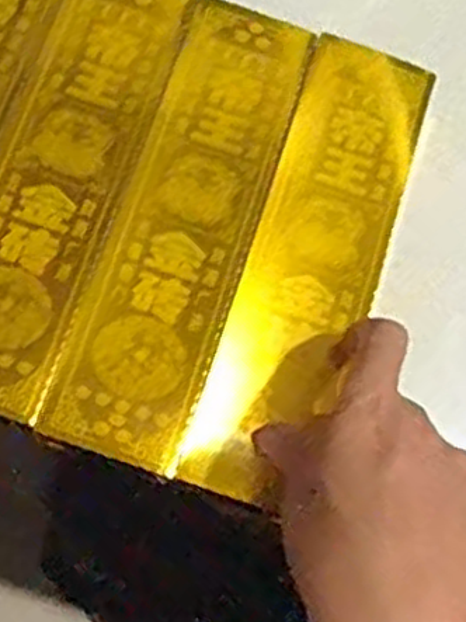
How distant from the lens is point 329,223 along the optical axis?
1.514 feet

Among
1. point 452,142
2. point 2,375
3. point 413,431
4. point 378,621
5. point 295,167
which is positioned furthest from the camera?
point 452,142

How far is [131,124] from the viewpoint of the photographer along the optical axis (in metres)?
0.459

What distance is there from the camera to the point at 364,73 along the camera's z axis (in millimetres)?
485

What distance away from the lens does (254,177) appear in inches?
18.18

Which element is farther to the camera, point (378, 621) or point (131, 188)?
point (131, 188)

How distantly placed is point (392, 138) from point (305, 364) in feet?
0.434

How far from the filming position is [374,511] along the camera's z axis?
325 mm

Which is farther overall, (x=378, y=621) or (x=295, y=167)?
(x=295, y=167)

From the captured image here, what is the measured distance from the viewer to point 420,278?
507 millimetres

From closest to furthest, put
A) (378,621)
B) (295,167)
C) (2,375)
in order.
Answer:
(378,621) → (2,375) → (295,167)

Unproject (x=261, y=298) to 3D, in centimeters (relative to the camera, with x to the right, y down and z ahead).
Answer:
(1.4, -0.6, 44.4)

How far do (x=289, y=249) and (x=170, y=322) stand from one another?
72 mm

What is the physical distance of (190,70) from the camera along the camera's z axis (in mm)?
474

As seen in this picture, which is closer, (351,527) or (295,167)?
(351,527)

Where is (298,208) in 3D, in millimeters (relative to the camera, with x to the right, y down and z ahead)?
(33, -52, 461)

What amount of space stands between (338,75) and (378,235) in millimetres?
91

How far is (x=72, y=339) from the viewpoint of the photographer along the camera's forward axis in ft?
1.379

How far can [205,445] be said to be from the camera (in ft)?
1.370

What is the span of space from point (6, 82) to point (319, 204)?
6.80 inches

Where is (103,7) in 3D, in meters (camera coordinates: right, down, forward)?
(-0.070, -0.162, 0.475)

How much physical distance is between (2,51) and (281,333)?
0.205 m

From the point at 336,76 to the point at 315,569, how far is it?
269 millimetres
